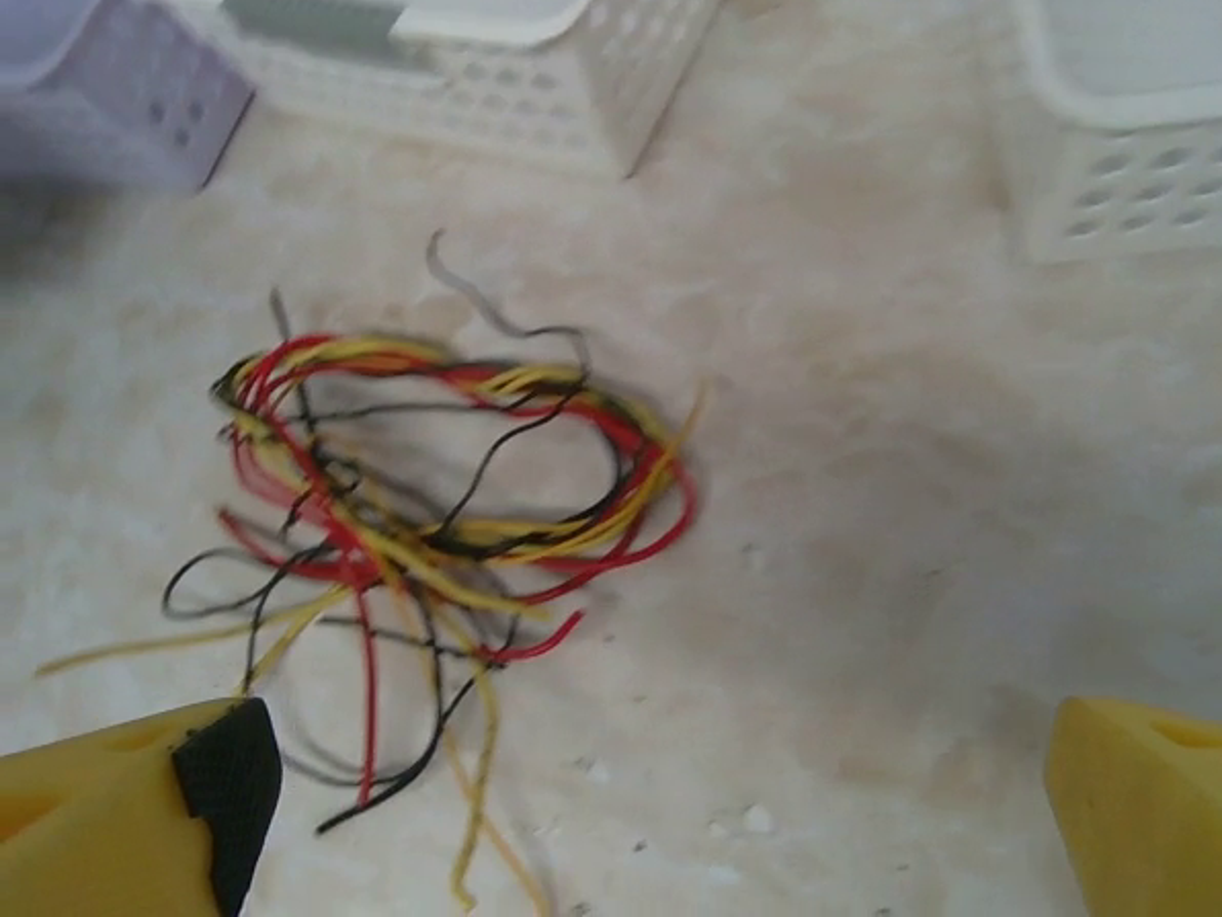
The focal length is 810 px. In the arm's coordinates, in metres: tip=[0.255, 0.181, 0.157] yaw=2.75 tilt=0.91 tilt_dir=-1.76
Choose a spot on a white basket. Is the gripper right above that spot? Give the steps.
White basket: pixel (1151, 54)
Where the gripper would land: (789, 778)
Error right in the picture ≈ 0.145 m
Error up in the picture ≈ 0.233 m
Picture right, in the arm's axes = (cos(yaw), sin(yaw)) = (cos(2.75), sin(2.75)) = (-0.924, 0.382)
Picture up, in the arm's axes = (-sin(yaw), cos(yaw)) = (-0.382, -0.924)
Move = error right × picture right + error up × picture up = 0.145 × (-0.924, 0.382) + 0.233 × (-0.382, -0.924) = (-0.223, -0.160) m
New position = tip + move = (0.255, 0.181) + (-0.223, -0.160) = (0.032, 0.021) m
Distance to move = √((-0.223)² + (-0.160)²) = 0.274 m
Lined up (within 0.02 m)? 0.274 ≥ 0.02, so no
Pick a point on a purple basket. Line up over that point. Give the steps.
Purple basket: pixel (115, 97)
Where the gripper would land: (789, 778)
Error right in the picture ≈ -0.246 m
Error up in the picture ≈ 0.252 m
Picture right, in the arm's axes = (cos(yaw), sin(yaw)) = (cos(2.75), sin(2.75)) = (-0.924, 0.382)
Picture up, in the arm's axes = (-sin(yaw), cos(yaw)) = (-0.382, -0.924)
Move = error right × picture right + error up × picture up = -0.246 × (-0.924, 0.382) + 0.252 × (-0.382, -0.924) = (0.131, -0.327) m
New position = tip + move = (0.255, 0.181) + (0.131, -0.327) = (0.386, -0.146) m
Distance to move = √(0.131² + (-0.327)²) = 0.352 m
Lined up already (within 0.02 m)? 0.352 ≥ 0.02, so no
